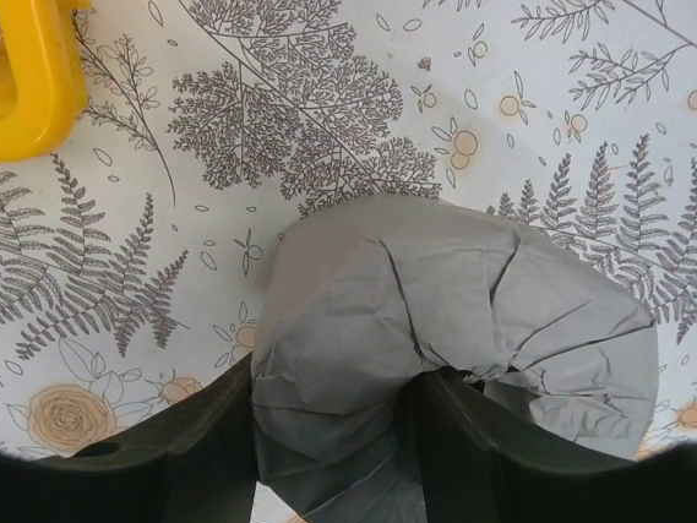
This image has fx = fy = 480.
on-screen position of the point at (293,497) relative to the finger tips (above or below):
below
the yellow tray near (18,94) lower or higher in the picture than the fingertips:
higher
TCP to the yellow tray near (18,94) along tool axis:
4.6 cm
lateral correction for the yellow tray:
8.9 cm to the left
